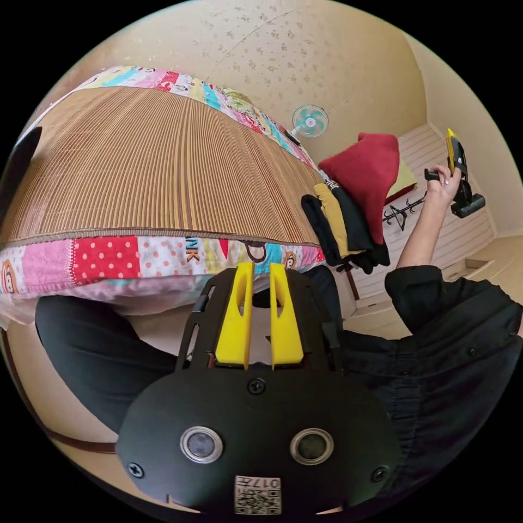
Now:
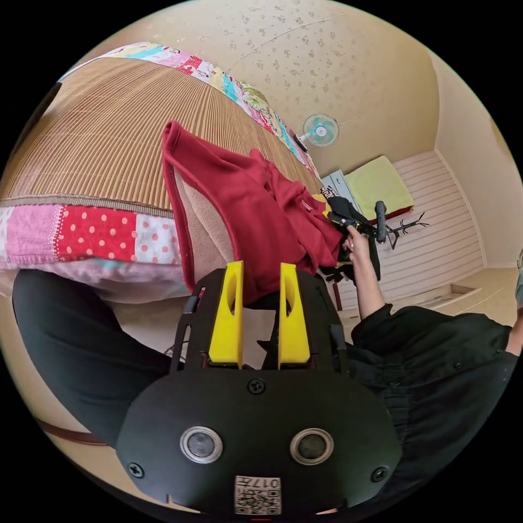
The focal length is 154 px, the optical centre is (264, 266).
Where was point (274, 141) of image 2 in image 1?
[264, 141]
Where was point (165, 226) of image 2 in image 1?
[163, 243]
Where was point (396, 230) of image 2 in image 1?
[403, 210]
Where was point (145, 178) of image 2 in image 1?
[140, 204]
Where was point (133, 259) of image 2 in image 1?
[140, 275]
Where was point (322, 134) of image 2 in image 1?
[312, 125]
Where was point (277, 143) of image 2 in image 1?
[267, 142]
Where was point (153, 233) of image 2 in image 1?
[154, 251]
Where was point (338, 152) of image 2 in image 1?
[332, 140]
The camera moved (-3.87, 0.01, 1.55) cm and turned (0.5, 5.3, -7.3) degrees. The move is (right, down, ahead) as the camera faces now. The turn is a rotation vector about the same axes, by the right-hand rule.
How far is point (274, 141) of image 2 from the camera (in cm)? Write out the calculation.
Same point in image 1: (264, 141)
Lens distortion: too large to triangulate
Depth by eye ≈ 79.8 cm
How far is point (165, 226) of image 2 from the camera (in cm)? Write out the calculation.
Same point in image 1: (163, 243)
Lens distortion: too large to triangulate
Depth by eye ≈ 19.9 cm
